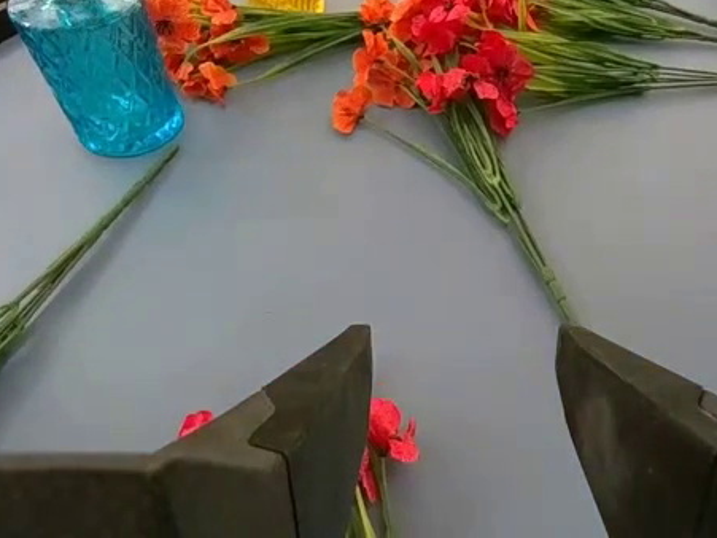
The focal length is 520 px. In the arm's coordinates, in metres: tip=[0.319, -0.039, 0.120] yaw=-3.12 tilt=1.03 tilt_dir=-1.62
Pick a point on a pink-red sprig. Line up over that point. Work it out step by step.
Pink-red sprig: at (385, 432)
Spot straight below the gripper: (408, 497)
Error right in the image ~ -0.012 m
Error up in the image ~ 0.019 m
Image right, in the arm's axes = (cos(yaw), sin(yaw)) = (cos(-3.12), sin(-3.12)) = (-1.000, -0.022)
Image up, in the arm's axes = (-sin(yaw), cos(yaw)) = (0.022, -1.000)
Move = error right * image right + error up * image up = -0.012 * (-1.000, -0.022) + 0.019 * (0.022, -1.000) = (0.012, -0.019) m
New position = tip + move = (0.319, -0.039) + (0.012, -0.019) = (0.331, -0.058) m
Distance to move = sqrt(0.012**2 + (-0.019)**2) = 0.022 m
Lined up to begin with (within 0.02 m)? 0.022 >= 0.02, so no
